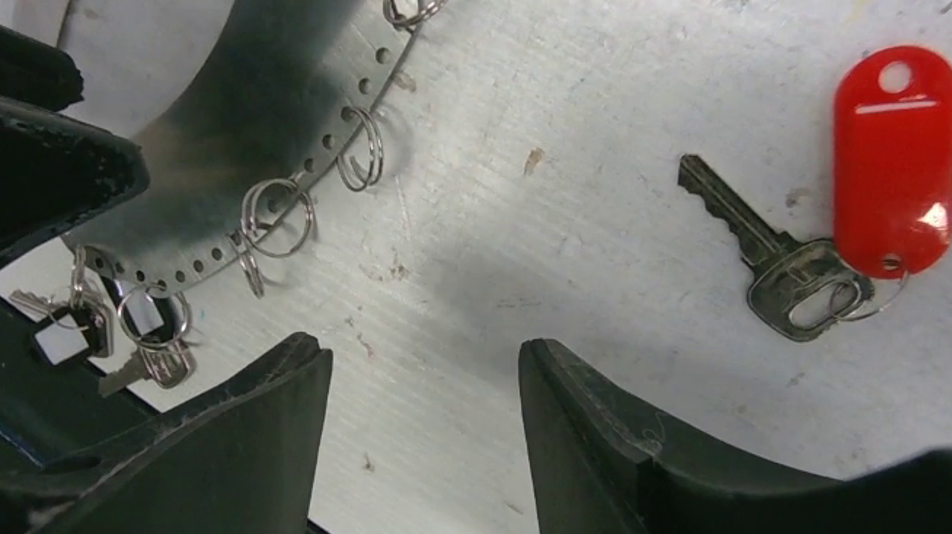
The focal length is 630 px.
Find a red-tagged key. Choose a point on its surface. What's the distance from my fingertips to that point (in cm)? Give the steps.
Where the fingertips would meet: pixel (420, 344), depth: about 14.9 cm
Red-tagged key: pixel (894, 108), depth: about 13.0 cm
Ahead = object depth - fingertip depth = 13.0 - 14.9 = -1.9 cm
Right of the fingertips: about 9.9 cm
Down from the fingertips: about -5.1 cm
Straight-line distance = sqrt(ahead^2 + right^2 + down^2) = sqrt((-1.9)^2 + 9.9^2 + (-5.1)^2) = 11.3 cm
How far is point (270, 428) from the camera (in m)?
0.10
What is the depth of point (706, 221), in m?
0.15
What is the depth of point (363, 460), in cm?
21.3
